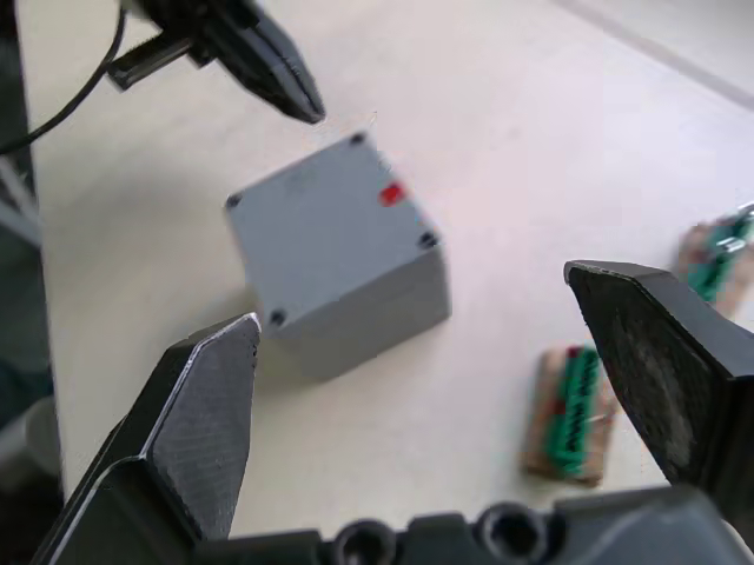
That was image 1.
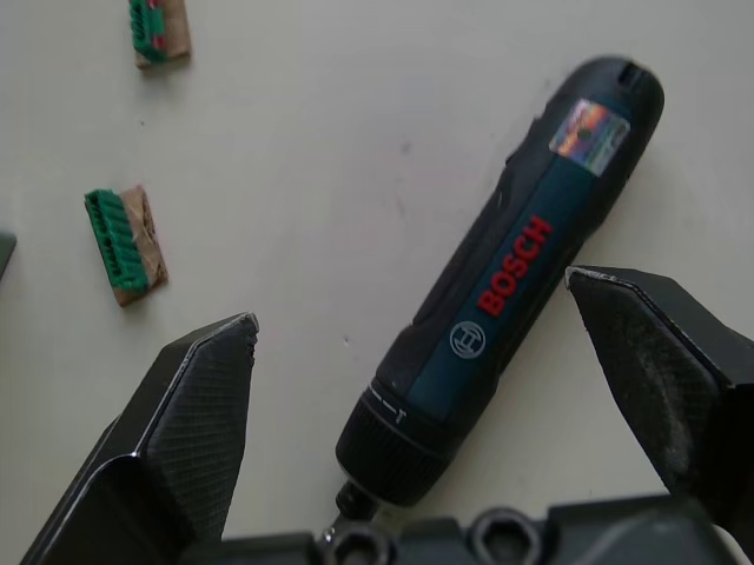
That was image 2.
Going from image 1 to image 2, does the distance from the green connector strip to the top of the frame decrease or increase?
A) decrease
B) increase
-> A)
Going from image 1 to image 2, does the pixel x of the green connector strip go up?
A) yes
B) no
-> B)
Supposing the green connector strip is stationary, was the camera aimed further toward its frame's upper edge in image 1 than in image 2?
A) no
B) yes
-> B)
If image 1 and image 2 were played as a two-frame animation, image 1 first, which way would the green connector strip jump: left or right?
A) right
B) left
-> B)
